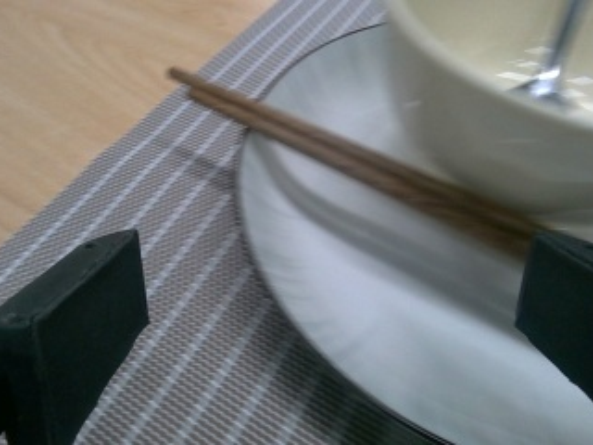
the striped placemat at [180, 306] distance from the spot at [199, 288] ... 0.9 cm
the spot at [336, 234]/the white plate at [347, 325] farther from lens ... The spot at [336, 234]
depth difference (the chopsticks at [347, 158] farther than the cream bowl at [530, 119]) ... 4.3 cm
